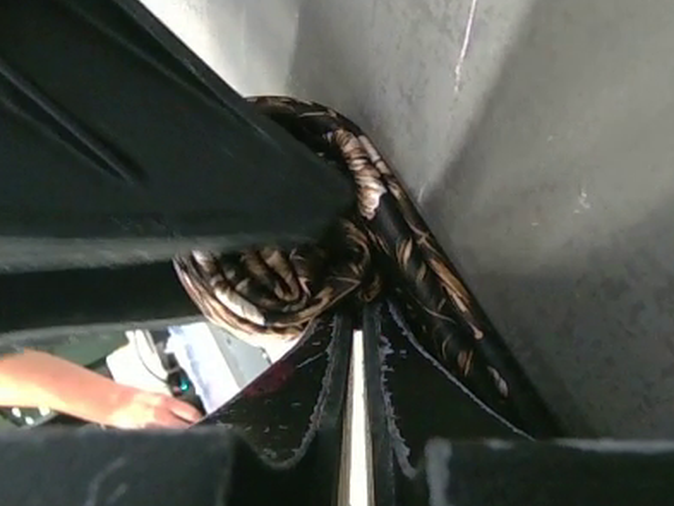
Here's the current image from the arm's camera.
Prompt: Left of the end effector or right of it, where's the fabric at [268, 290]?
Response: Left

